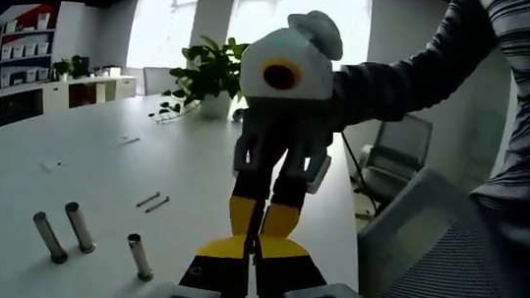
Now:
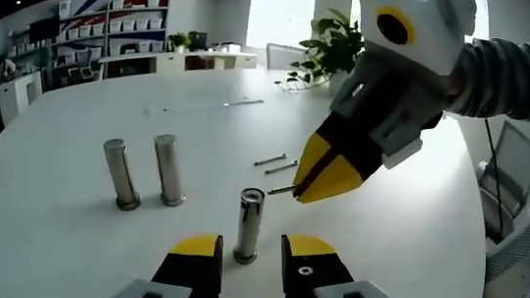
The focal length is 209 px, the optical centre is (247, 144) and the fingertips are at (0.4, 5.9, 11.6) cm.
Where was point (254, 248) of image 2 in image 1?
[148, 269]
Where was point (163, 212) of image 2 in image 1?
[85, 258]
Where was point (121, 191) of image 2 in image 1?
[53, 249]
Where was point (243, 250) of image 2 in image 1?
[142, 272]
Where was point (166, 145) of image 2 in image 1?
[74, 213]
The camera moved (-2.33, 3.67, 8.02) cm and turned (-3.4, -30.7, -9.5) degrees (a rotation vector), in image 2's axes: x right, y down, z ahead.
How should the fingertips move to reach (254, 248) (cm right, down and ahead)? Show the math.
In image 1: (148, 269)
Lens distortion: too large to triangulate
Depth ~ 13.4 cm
Right of the camera ~ 0.5 cm
Down from the camera ~ 7.3 cm
Offset = (right, down, depth) - fingertips = (0.5, 7.3, 13.4) - (0.4, 5.9, 11.6) = (0.1, 1.4, 1.8) cm
Would the fingertips close on that exact spot? no
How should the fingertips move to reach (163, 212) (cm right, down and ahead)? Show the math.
In image 1: (85, 258)
Lens distortion: too large to triangulate
Depth ~ 17.1 cm
Right of the camera ~ -7.6 cm
Down from the camera ~ 6.2 cm
Offset = (right, down, depth) - fingertips = (-7.6, 6.2, 17.1) - (0.4, 5.9, 11.6) = (-8.0, 0.3, 5.5) cm
Would the fingertips close on that exact spot? no
